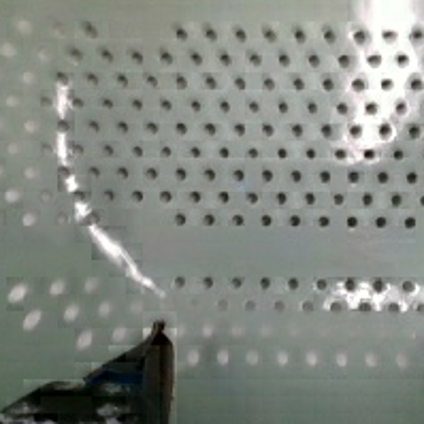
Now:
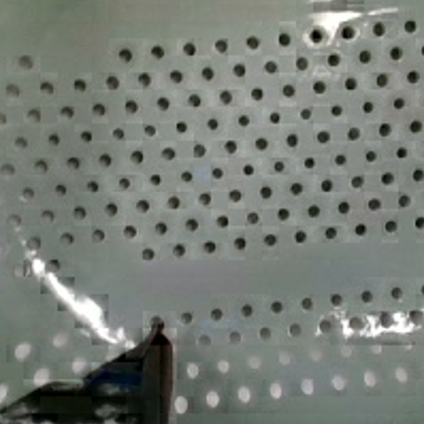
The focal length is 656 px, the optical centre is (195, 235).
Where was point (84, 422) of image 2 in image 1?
on the gripper
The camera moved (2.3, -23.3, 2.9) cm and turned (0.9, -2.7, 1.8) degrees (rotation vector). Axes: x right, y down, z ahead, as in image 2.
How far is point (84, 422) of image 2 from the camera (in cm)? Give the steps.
Match in image 1: it moves with the camera, so can't triangulate
Depth by eye: about 10.8 cm
